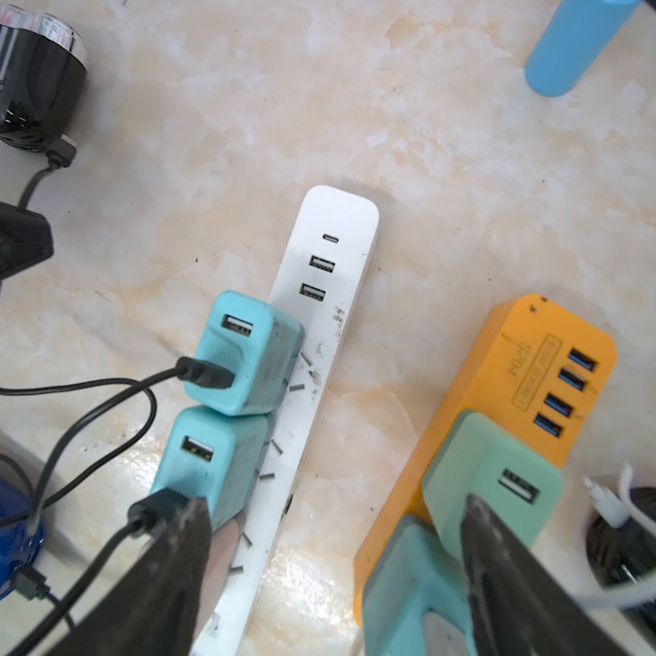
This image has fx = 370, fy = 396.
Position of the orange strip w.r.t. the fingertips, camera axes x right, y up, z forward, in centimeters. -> (7.6, 2.1, 7.0)
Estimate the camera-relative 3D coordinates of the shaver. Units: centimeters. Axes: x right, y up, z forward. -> (-16.9, 11.8, 19.8)
